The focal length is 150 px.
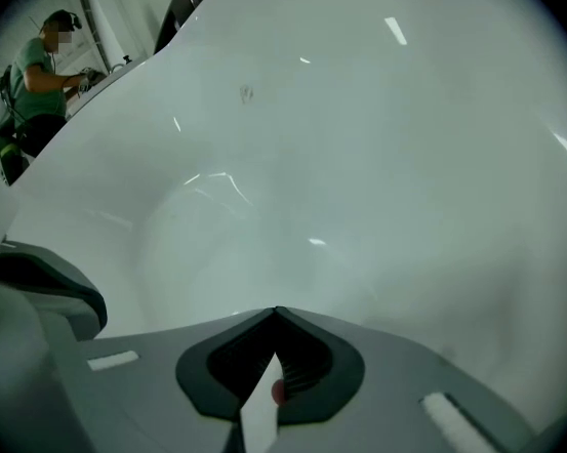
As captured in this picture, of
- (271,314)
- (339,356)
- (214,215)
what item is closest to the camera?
(339,356)

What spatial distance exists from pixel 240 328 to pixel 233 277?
253 millimetres

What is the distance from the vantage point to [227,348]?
0.195 feet

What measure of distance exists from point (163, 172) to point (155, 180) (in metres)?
0.054

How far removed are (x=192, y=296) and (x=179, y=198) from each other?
13.94 inches

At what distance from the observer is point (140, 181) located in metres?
0.520

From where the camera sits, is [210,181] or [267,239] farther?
[210,181]

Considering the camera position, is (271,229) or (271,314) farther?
(271,229)

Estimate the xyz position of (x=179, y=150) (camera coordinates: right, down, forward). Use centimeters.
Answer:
(-39.5, -29.9, 49.9)

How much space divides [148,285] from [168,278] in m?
0.096

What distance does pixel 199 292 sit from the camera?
31.1 cm

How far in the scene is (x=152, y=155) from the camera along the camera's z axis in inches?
19.70

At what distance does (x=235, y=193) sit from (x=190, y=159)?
297 millimetres

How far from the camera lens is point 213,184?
17.67 inches

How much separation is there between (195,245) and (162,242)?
158mm

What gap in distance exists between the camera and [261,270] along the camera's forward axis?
30.4cm

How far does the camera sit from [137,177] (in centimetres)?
51.2

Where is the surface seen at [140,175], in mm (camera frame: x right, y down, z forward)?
(-615, -229, 515)

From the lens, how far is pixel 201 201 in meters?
0.446

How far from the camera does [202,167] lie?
0.490 meters

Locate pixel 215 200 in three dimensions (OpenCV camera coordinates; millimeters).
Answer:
(-195, -77, 424)

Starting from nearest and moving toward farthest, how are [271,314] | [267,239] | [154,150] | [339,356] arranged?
1. [339,356]
2. [271,314]
3. [267,239]
4. [154,150]

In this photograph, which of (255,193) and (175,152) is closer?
(255,193)
